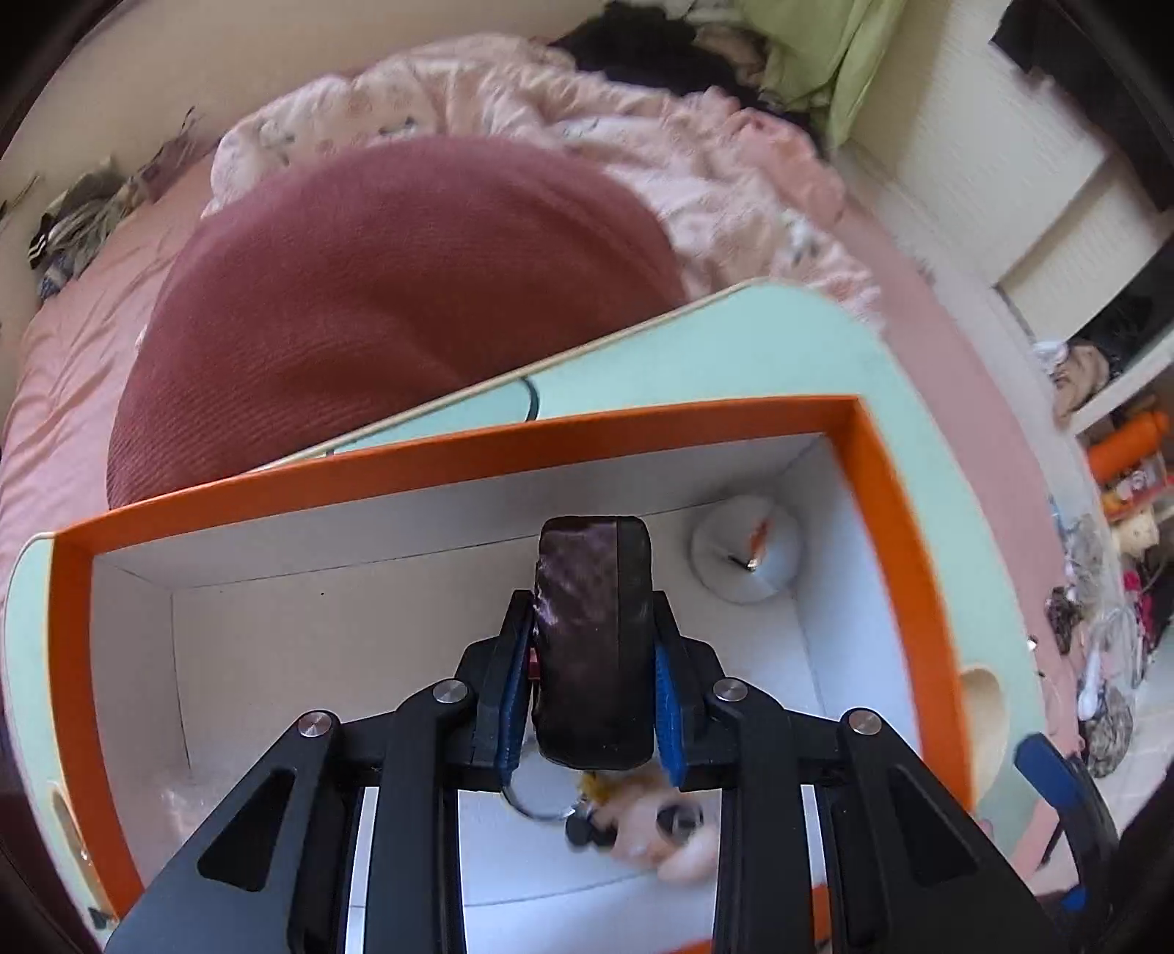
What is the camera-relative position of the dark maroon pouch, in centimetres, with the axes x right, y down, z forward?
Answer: (0.2, 1.9, 9.8)
